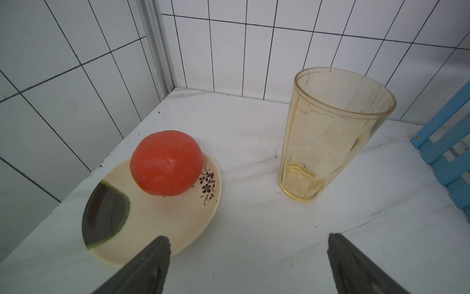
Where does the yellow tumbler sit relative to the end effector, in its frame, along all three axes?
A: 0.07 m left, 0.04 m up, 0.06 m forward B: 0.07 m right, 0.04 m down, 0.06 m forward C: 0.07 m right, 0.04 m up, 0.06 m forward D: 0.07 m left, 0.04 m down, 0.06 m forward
C: 0.07 m right, 0.04 m up, 0.06 m forward
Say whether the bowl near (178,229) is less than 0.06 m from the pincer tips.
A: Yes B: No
B: No
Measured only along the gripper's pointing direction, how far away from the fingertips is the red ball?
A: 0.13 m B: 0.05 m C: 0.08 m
C: 0.08 m
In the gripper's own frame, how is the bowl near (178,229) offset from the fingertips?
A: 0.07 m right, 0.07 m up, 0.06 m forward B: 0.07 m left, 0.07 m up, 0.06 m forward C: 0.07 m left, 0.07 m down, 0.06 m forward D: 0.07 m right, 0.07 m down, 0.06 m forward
C: 0.07 m left, 0.07 m down, 0.06 m forward
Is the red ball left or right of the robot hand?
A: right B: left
B: left
